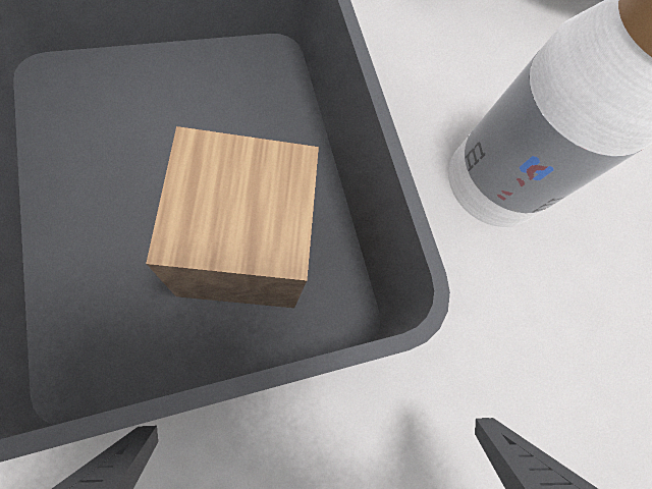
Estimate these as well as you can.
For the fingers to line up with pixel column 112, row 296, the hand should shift 3 in left.
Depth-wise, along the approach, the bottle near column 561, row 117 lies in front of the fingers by 1 in.
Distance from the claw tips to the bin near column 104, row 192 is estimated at 4 in.
